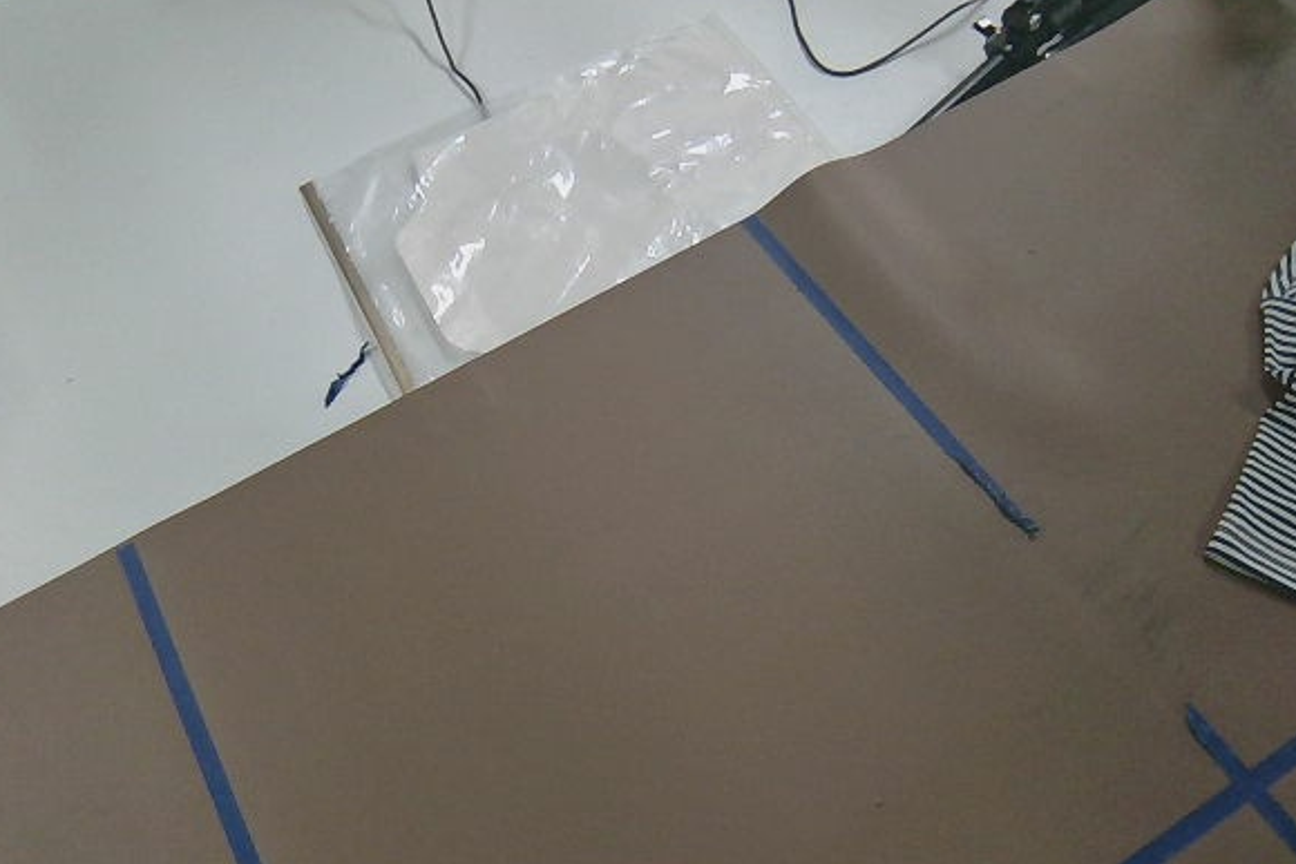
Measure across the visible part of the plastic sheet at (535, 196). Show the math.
Physical size ~ 36.3 cm
Opposite edges: (365, 284), (768, 78)
Apparent size = sqrt((768 - 365)**2 + (284 - 78)**2) = 453 px
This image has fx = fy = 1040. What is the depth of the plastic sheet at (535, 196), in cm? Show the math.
Depth = focal length * physical size / apparent size = 1040 * 36.3 / 453 = 83.3 cm
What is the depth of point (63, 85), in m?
0.885
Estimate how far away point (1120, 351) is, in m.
0.568
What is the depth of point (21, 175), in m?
0.839
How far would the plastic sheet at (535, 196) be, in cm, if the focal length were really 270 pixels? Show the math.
Depth = focal length * physical size / apparent size = 270 * 36.3 / 453 = 21.6 cm
